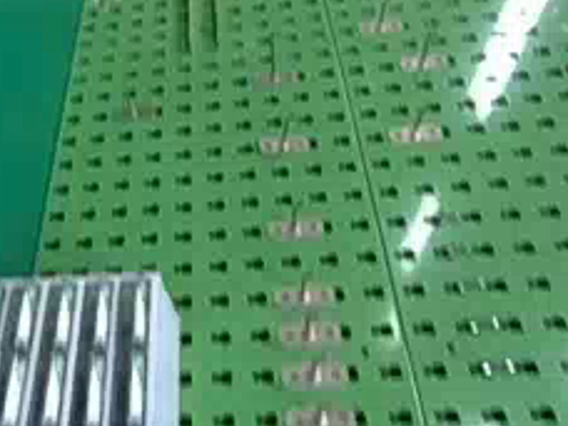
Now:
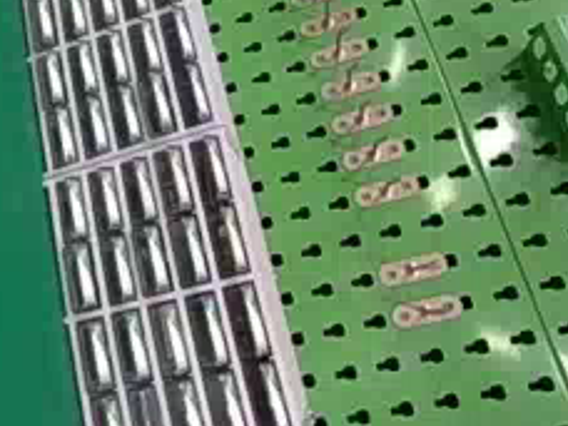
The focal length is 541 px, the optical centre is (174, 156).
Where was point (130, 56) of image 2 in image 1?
out of view
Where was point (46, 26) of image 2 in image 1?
out of view
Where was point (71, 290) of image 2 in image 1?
out of view
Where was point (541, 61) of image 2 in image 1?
out of view
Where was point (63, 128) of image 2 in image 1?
out of view
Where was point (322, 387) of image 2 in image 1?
out of view
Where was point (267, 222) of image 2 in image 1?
out of view
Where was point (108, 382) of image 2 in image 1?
out of view
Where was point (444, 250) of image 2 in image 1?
out of view
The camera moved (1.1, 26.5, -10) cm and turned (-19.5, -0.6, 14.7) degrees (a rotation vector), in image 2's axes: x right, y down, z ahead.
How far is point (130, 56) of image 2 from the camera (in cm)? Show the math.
Same point in image 1: out of view, so can't triangulate
Depth ≈ 65.1 cm
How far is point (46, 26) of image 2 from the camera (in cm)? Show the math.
Same point in image 1: out of view, so can't triangulate
Depth ≈ 69.0 cm
